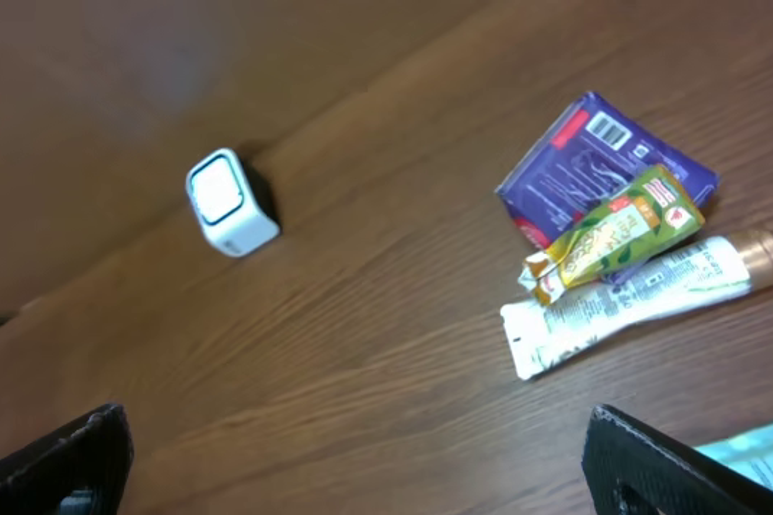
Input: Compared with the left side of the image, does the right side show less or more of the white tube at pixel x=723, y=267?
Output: more
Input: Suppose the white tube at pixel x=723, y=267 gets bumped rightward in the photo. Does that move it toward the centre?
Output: no
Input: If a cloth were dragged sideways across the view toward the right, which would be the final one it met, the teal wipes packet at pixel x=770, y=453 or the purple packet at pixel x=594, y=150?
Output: the teal wipes packet
